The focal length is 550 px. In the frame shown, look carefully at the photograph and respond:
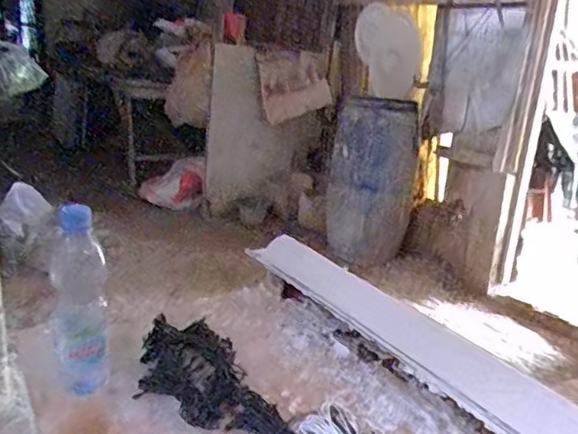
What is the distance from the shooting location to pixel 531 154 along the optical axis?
2583 millimetres

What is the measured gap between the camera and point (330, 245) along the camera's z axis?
2.98 m

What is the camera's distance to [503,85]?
104.75 inches

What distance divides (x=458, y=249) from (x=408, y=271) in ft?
0.91

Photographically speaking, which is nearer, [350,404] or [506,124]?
[350,404]

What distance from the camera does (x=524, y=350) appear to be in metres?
2.28

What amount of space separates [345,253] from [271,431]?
237.6 centimetres

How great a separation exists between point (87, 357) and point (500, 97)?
8.207 ft

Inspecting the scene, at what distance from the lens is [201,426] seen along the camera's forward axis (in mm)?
637

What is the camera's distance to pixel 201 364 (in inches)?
27.66

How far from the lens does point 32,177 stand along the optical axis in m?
2.55

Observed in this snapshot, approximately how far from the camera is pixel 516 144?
2.57m

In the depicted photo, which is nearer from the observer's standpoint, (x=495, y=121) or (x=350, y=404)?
(x=350, y=404)

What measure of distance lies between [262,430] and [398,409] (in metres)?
0.19

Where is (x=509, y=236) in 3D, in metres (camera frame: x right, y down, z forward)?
(1.054, 0.094, 2.680)

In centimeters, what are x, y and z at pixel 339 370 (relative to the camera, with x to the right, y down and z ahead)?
(7.1, 21.7, 77.9)

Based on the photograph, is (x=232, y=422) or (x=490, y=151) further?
(x=490, y=151)

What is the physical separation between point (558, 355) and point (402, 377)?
178.4 cm

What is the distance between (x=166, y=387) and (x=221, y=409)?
0.08m

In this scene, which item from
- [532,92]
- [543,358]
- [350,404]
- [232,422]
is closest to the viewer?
[232,422]

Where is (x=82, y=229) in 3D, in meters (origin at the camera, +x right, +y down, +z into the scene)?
(-0.238, 0.015, 0.622)

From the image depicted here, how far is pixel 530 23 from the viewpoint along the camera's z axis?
8.147 feet

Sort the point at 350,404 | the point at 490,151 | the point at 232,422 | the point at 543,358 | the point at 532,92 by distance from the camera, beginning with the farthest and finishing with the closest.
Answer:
the point at 490,151 → the point at 532,92 → the point at 543,358 → the point at 350,404 → the point at 232,422
